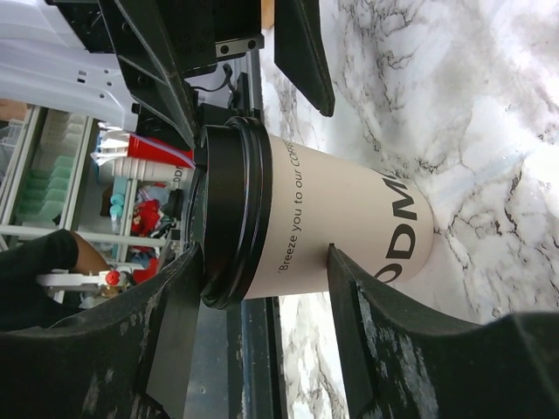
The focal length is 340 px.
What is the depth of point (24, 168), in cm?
210.6
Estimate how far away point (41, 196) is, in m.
2.098
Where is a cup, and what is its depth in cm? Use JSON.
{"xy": [272, 200], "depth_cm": 13.2}
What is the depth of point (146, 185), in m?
2.271
